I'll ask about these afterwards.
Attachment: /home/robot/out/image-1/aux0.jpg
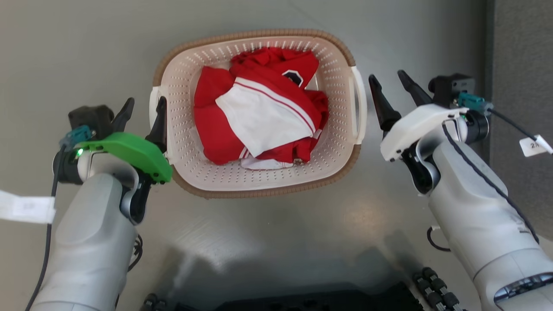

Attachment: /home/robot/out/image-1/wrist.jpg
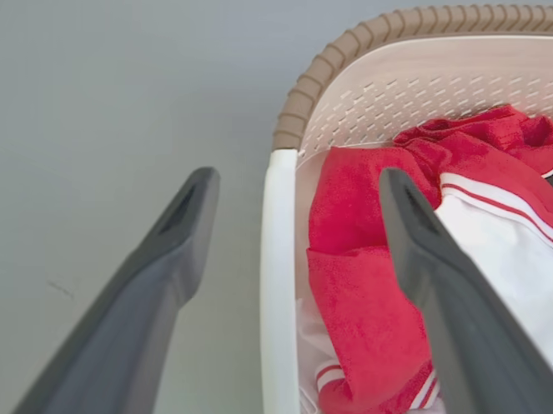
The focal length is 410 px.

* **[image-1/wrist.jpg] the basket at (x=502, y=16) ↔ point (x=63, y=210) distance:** 25.7 cm
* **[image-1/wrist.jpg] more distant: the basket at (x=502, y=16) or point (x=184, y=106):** point (x=184, y=106)
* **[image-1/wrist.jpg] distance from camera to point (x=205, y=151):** 27.5 cm
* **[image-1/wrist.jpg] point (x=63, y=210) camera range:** 25.6 cm
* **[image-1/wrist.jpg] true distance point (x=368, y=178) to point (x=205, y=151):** 12.3 cm
